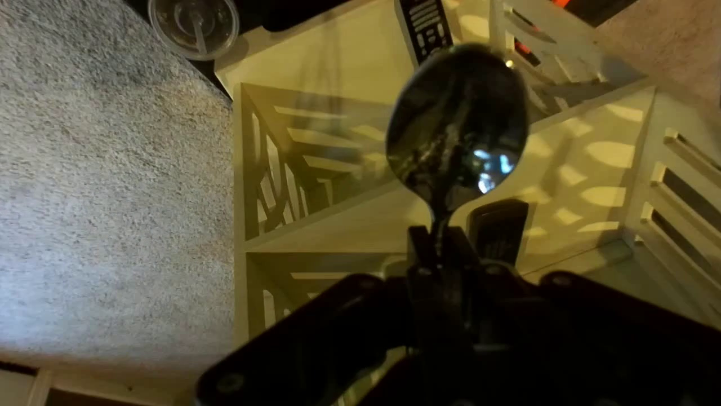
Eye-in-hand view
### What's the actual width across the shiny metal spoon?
4.9 cm

